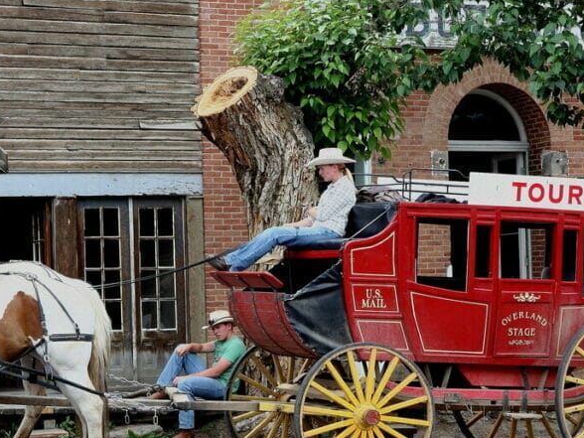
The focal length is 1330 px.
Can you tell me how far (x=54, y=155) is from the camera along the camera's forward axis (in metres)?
15.0

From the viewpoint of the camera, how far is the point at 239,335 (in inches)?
535

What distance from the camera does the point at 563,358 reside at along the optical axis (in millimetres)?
10425

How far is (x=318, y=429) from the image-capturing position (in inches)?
385

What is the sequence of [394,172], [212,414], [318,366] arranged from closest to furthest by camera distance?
[318,366]
[212,414]
[394,172]

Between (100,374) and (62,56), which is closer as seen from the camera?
(100,374)

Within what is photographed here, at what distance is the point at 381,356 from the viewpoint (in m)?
10.1

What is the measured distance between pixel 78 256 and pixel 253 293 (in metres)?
5.06

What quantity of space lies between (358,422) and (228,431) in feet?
10.4

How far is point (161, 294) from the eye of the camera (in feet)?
51.1

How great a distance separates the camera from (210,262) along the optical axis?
33.7 ft

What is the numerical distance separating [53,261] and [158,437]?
104 inches

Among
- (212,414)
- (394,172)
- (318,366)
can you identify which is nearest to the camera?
(318,366)

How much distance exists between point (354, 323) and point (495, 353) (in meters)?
1.25

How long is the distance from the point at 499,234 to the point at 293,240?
1.62 metres

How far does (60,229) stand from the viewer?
14.9 m

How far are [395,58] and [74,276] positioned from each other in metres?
4.43

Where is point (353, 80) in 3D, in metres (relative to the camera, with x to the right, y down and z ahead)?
(0.64, -1.46, 14.06)

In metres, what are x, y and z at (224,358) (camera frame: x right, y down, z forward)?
(-0.60, 1.25, 11.89)

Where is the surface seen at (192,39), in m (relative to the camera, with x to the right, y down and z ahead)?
(-1.19, -2.14, 15.78)

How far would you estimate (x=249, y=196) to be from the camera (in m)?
13.4

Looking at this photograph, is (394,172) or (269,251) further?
(394,172)
